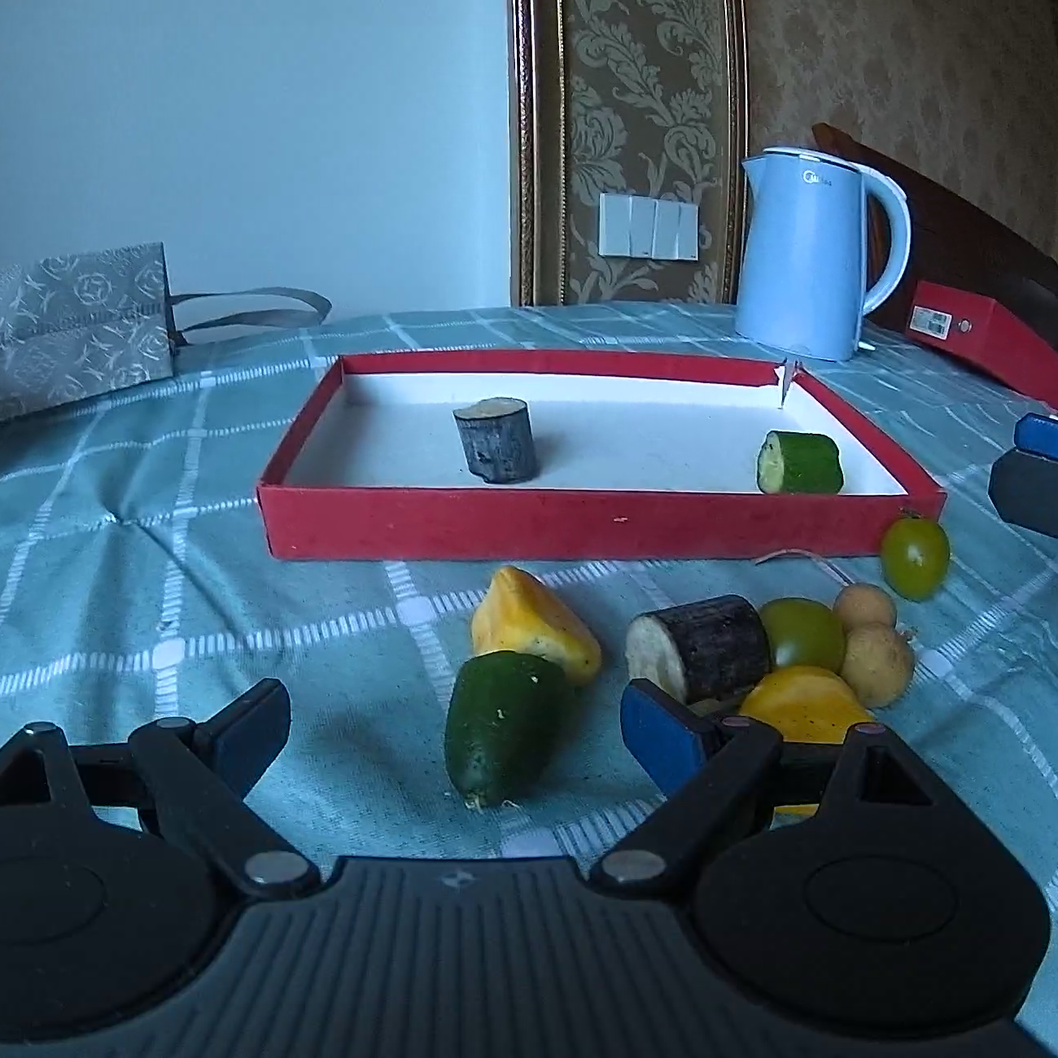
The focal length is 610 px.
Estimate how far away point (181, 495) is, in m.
0.296
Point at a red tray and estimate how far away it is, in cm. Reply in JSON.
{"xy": [594, 534], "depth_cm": 23.3}
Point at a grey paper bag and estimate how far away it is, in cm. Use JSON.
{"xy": [57, 326], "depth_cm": 40.1}
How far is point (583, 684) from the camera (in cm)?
17.4
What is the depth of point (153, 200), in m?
0.588
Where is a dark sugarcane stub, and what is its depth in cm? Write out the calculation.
Position in the image: (496, 440)
Edge pixels: (462, 448), (532, 435)
Span in the image = √((532 − 462)² + (448 − 435)²) = 71 px
Actual span ≈ 3.4 cm
Depth = focal length × actual span / span in the image = 610 × 3.4 / 71 = 29.2 cm
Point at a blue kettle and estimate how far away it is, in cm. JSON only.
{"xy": [818, 253], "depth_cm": 51.5}
